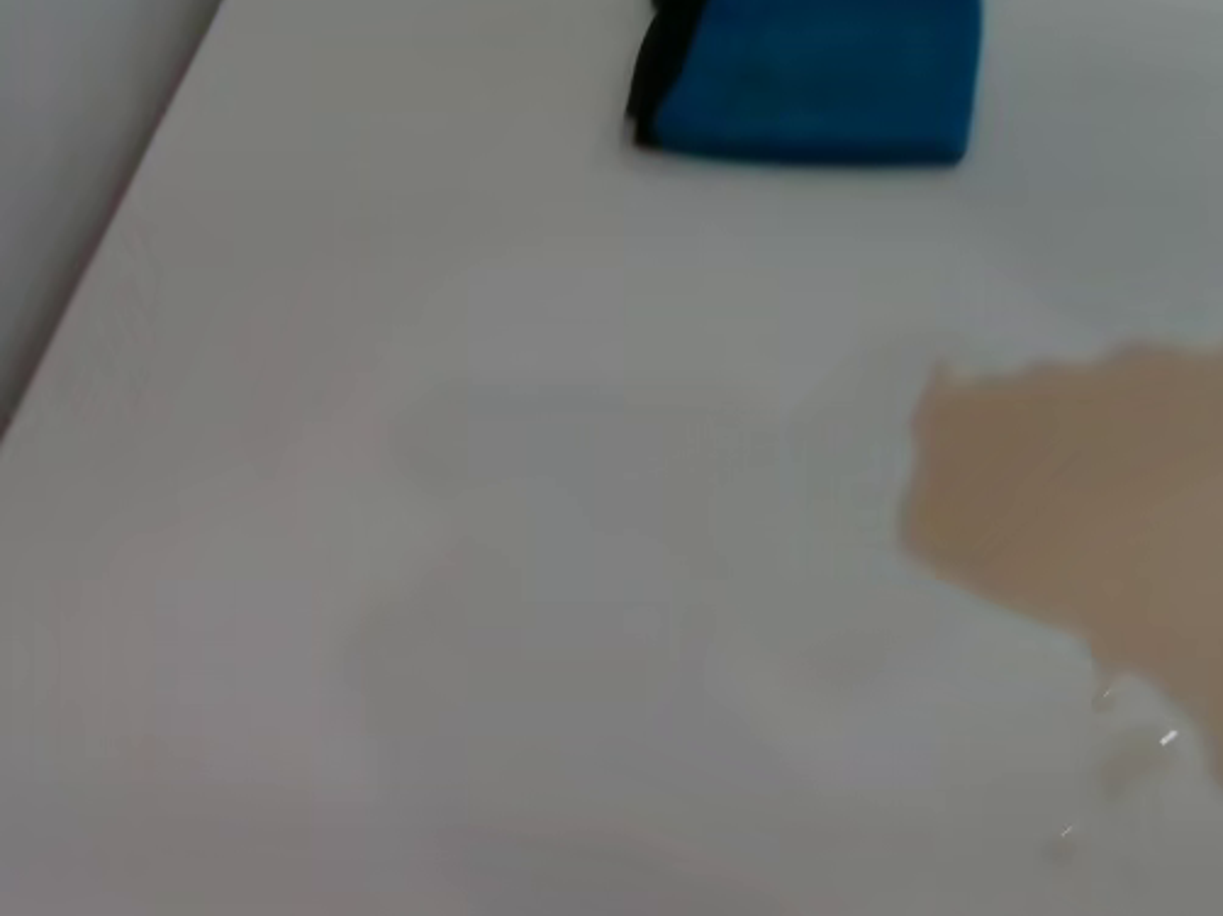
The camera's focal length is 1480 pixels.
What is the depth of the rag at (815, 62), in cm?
51.2
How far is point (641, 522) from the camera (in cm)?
42.0
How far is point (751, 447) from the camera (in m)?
0.432
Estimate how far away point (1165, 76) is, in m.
0.509
